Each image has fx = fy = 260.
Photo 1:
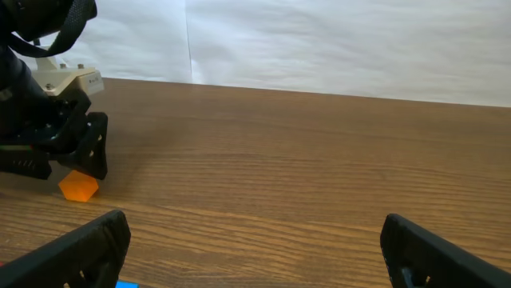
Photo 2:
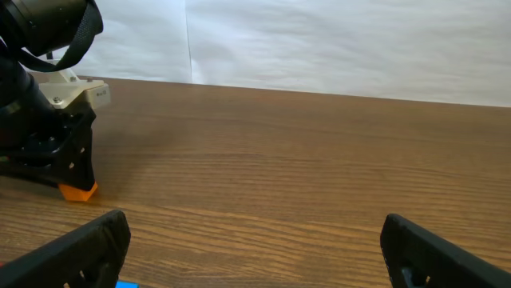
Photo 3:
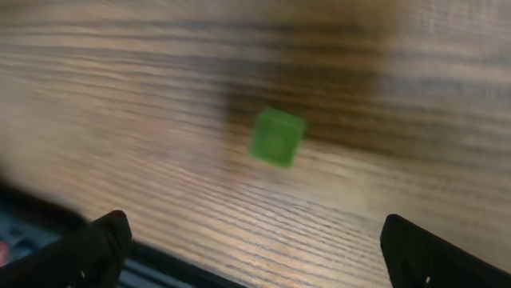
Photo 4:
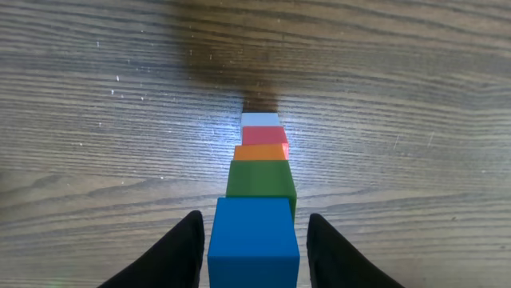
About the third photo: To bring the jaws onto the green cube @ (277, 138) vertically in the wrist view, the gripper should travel 1.0 cm up.
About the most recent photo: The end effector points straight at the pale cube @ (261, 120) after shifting 0.3 cm right and 0.6 cm up.
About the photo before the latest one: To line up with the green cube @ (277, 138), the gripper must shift right.
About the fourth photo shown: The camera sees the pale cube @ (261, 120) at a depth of 17.6 cm.
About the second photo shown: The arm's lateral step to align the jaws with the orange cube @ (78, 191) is 21.1 cm left.
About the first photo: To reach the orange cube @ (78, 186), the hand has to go left.
